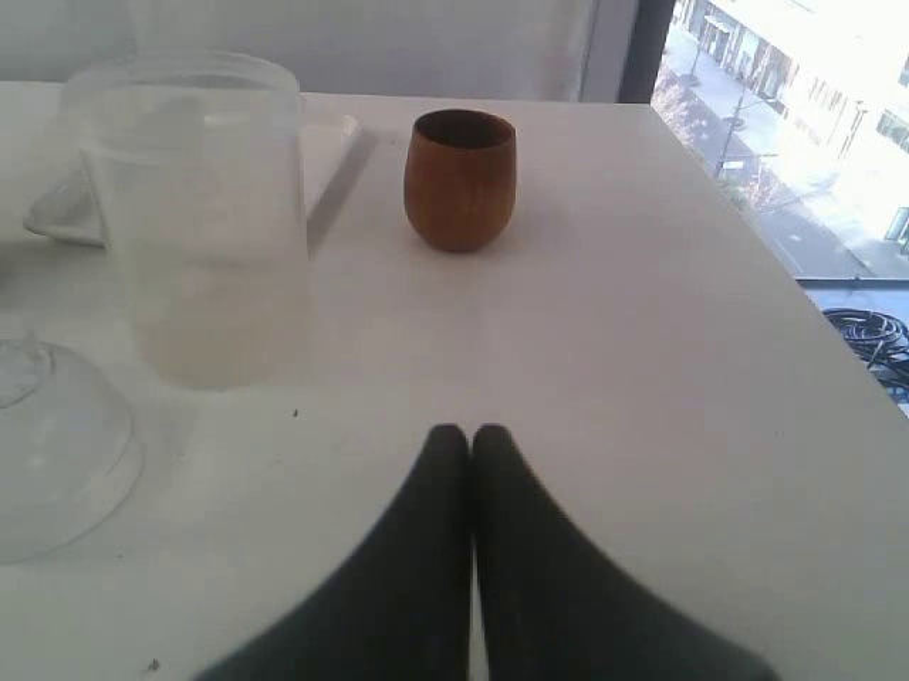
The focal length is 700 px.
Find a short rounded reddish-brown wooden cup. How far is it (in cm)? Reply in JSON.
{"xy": [458, 179], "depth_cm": 42.1}
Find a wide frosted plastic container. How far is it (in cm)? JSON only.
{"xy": [200, 213], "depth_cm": 27.9}
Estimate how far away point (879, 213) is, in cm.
192.2
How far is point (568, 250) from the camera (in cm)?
48.2
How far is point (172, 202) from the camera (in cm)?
27.2
